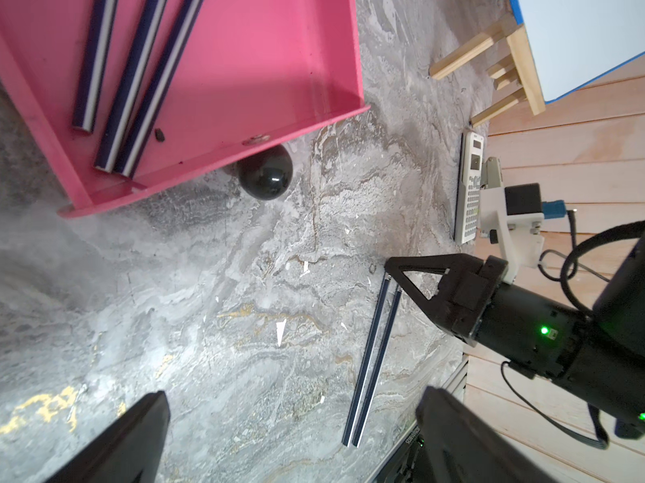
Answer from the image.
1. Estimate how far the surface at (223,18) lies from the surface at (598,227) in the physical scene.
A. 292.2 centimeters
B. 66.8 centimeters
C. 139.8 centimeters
B
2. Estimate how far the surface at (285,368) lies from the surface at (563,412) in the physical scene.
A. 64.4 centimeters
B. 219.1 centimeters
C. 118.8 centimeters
A
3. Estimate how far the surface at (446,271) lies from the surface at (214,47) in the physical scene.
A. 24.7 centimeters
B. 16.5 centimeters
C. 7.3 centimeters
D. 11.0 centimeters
A
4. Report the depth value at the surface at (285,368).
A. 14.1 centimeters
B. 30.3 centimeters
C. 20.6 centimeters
C
